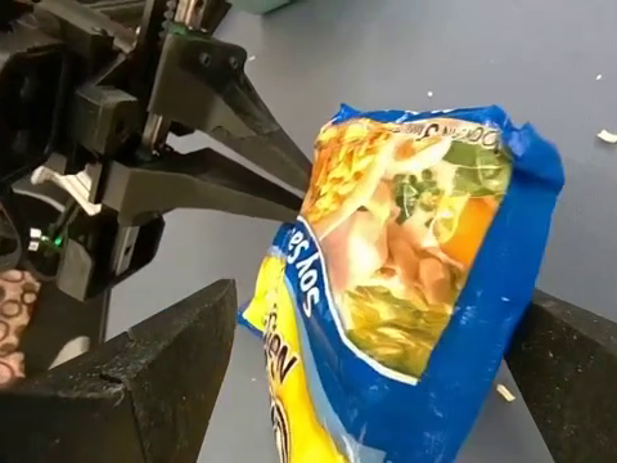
What is the distance between the camera and point (162, 121)? Reply in plain English. 17.3cm, roughly.
Please compute the straight-line distance between point (130, 57) and point (63, 103). Reply in plain English. Around 2.9cm.
Estimate the true distance between point (555, 129) and point (70, 369). Reply in plain English. approx 13.3cm
So how far away from us is point (130, 57) in this picture? Reply in plain English. Depth: 15.9cm.
If I'm looking through this camera, how far away is point (63, 103)? Reply in plain English. Maybe 15.5cm.
If you stretched a string from point (162, 121) straight to point (129, 225), how long would it be? Reply in plain English. 4.6cm or so.
